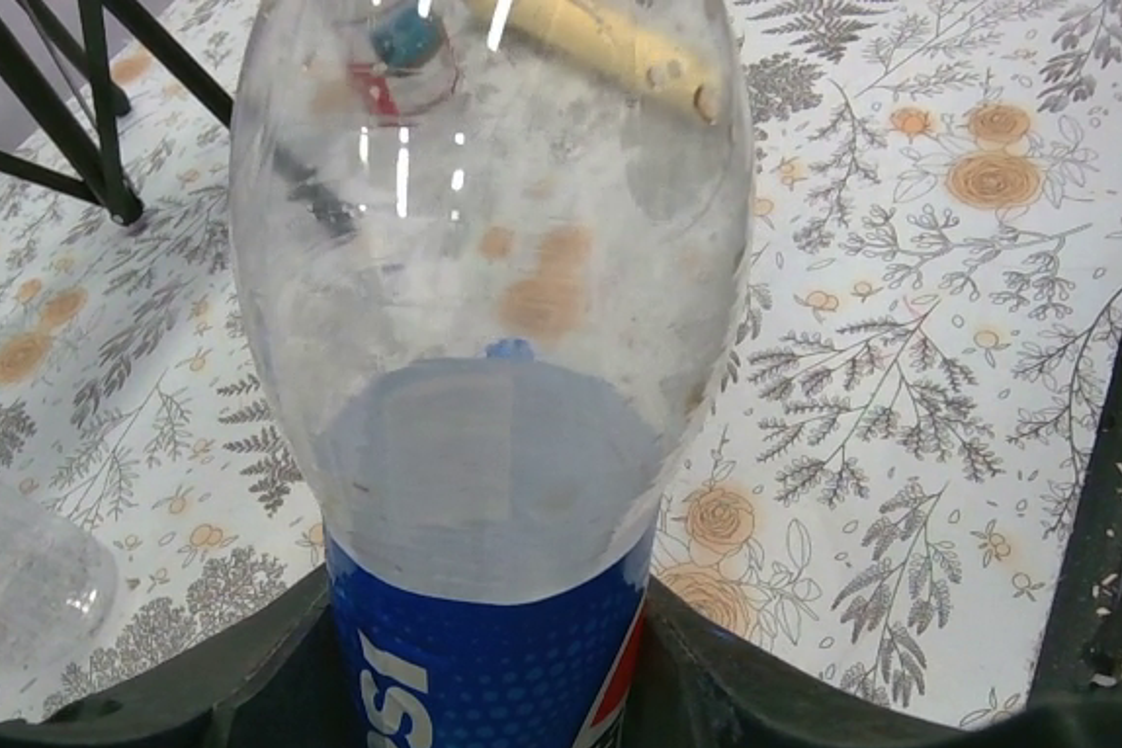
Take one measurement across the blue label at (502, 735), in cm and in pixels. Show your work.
Physical span ≈ 3.7 cm
Opposite edges: (360, 738), (618, 733)
Span in the image = √((618 - 360)² + (738 - 733)²) = 258 px
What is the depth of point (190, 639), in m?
0.329
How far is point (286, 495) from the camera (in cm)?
35.6
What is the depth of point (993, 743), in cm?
3.6
